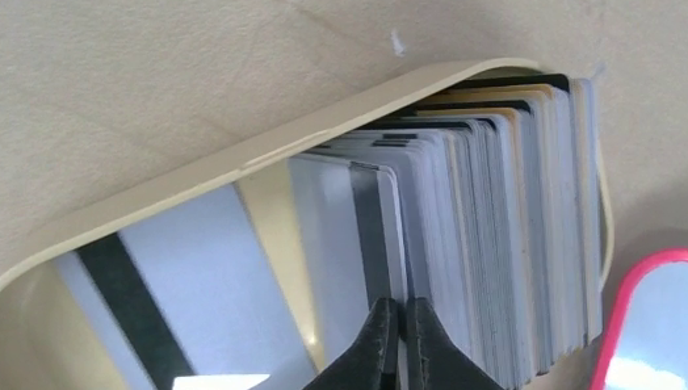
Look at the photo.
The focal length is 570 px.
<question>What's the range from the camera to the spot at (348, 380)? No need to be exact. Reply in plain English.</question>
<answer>The distance from the camera to the spot at (348, 380) is 9 centimetres.</answer>
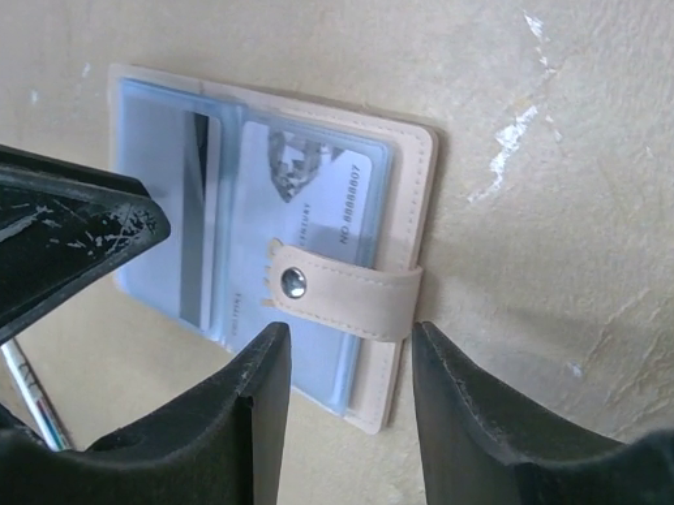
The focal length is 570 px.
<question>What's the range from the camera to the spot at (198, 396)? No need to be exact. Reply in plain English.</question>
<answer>The distance from the camera to the spot at (198, 396) is 9 centimetres.</answer>
